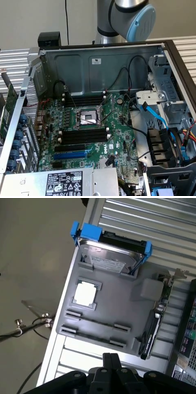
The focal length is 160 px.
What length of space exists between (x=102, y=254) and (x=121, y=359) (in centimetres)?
24.1

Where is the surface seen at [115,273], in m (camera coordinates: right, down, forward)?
(0.039, -0.052, 0.368)

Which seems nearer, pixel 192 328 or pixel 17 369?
pixel 192 328

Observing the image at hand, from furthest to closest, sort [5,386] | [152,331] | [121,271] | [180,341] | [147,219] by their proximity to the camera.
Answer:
[5,386] → [147,219] → [180,341] → [121,271] → [152,331]

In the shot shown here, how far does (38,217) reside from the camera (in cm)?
128.2

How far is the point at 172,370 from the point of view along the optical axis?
1.137 feet

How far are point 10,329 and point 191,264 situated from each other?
128.3 centimetres

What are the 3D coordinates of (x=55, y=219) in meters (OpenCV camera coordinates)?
(-0.336, -0.606, 1.276)

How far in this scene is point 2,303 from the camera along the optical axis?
4.072 feet

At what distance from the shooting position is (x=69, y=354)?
1.214 ft

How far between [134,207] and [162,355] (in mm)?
353

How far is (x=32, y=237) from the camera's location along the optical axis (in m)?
1.273

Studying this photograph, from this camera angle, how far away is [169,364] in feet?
1.146

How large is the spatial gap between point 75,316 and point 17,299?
3.515 feet

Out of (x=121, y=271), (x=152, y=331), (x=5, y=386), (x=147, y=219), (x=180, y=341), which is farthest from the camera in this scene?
(x=5, y=386)

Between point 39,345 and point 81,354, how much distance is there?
3.196 ft

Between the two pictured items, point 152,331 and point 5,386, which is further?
point 5,386

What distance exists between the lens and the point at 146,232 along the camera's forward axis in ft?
1.249

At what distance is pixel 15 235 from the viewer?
1.276 metres

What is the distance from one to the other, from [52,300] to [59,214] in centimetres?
68.8

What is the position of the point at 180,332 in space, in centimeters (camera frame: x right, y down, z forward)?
(18.3, 8.1, 35.3)

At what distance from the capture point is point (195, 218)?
376 millimetres

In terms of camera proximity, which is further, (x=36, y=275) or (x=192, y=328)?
(x=36, y=275)
